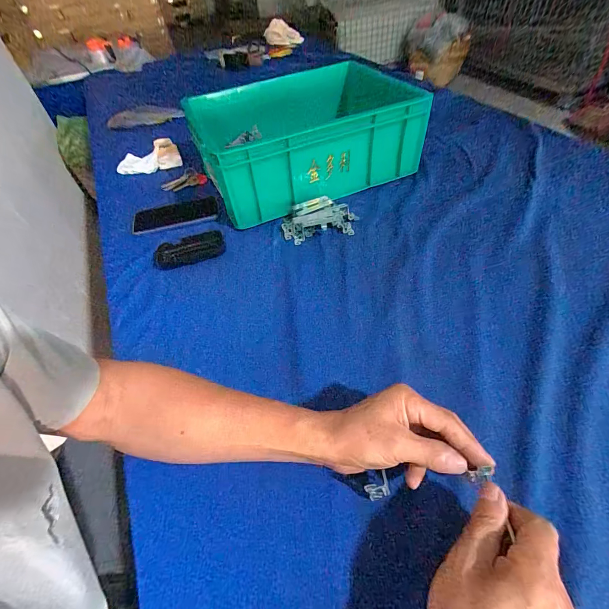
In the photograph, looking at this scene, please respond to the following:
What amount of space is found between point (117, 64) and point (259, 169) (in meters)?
1.607

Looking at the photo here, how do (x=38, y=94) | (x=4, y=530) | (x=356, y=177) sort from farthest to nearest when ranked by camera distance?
1. (x=38, y=94)
2. (x=356, y=177)
3. (x=4, y=530)

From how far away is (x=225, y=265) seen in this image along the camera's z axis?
574mm

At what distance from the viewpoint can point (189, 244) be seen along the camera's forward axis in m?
0.574

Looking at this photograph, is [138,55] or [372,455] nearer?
[372,455]

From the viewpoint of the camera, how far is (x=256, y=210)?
0.592 m

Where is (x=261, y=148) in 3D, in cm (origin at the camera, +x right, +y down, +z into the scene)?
(-6.6, -24.1, 51.0)

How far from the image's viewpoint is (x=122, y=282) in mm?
562

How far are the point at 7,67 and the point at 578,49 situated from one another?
108.39 inches

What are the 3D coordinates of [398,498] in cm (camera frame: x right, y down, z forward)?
(8.9, 18.4, 31.4)

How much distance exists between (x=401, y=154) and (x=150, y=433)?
616 mm

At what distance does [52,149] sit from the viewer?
1.281 m

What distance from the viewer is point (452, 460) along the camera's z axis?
277 mm

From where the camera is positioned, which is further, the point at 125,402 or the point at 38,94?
the point at 38,94

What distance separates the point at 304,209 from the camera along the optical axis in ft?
1.917

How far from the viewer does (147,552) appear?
0.318 metres

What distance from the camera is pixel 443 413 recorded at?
287 mm

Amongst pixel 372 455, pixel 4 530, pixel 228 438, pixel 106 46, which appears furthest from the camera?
pixel 106 46

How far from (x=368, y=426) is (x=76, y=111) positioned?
1.660 metres

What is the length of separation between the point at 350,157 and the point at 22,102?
1.430 meters

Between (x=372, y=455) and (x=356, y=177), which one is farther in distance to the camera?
(x=356, y=177)

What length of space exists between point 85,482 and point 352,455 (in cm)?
34.0

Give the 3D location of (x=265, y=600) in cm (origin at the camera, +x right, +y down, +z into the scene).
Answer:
(-3.5, 26.7, 29.8)
